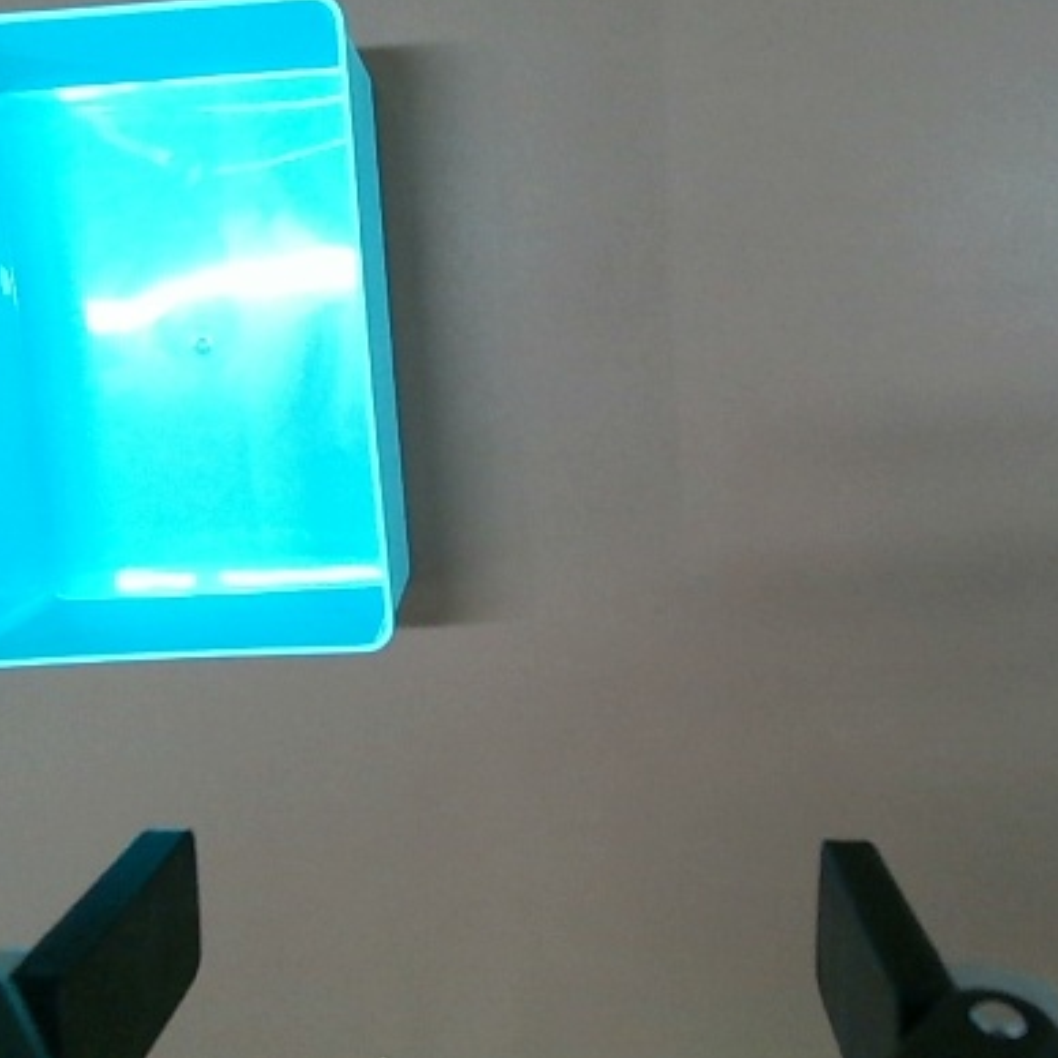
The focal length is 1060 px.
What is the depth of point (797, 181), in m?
0.596
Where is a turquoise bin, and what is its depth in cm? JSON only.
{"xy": [126, 194], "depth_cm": 60.5}
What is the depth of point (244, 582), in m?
0.640
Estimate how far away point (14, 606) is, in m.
0.618
